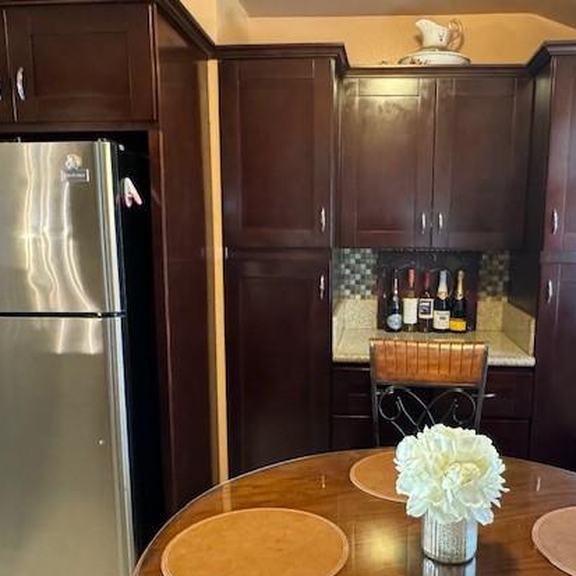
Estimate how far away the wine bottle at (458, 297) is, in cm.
286.3
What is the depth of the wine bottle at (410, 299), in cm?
283.6
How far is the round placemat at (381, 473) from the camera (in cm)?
141.1
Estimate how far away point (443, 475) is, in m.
0.987
